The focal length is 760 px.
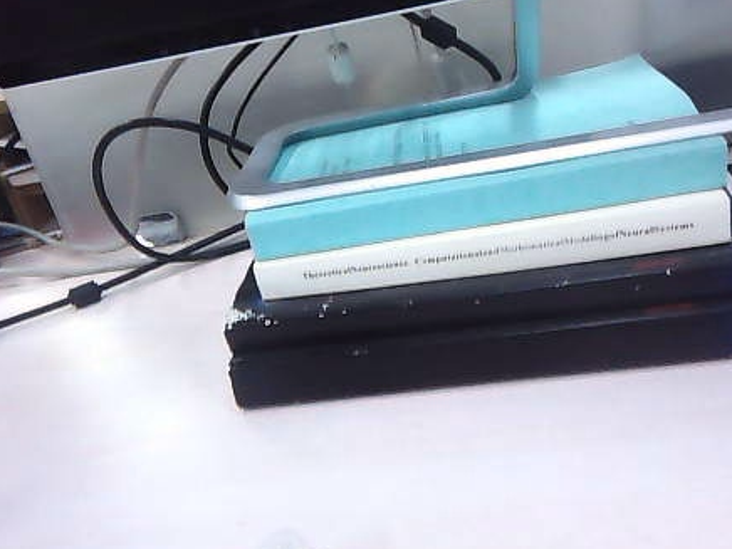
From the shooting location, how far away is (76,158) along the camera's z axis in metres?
0.648

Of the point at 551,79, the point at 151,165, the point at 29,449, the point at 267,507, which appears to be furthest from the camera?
the point at 151,165

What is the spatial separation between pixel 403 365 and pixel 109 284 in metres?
0.301

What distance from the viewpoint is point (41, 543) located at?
0.358 m

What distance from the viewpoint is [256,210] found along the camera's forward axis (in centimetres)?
41.9

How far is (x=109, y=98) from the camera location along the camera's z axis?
2.026 ft

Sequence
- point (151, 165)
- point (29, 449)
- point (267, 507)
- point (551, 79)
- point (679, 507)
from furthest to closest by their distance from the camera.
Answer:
point (151, 165), point (551, 79), point (29, 449), point (267, 507), point (679, 507)

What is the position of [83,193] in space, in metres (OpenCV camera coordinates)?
(-0.244, -0.070, 0.665)

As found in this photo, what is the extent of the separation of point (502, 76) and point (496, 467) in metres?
0.320

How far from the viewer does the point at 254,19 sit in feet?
1.421

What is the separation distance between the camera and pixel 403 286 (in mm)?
408

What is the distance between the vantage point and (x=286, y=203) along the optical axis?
0.417 meters

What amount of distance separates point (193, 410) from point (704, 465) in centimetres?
26.4

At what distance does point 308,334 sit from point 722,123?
237mm

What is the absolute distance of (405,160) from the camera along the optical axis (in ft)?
1.442

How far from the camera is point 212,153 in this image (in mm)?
630

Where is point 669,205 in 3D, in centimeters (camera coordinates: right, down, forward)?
(15.1, -3.4, 37.8)

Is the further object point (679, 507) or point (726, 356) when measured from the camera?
point (726, 356)

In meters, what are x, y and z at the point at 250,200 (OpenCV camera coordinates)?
(-0.063, -0.041, 0.421)

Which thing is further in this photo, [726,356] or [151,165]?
[151,165]

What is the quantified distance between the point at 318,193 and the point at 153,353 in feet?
0.563

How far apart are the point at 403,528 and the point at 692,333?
170 millimetres

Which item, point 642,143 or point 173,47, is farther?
point 173,47
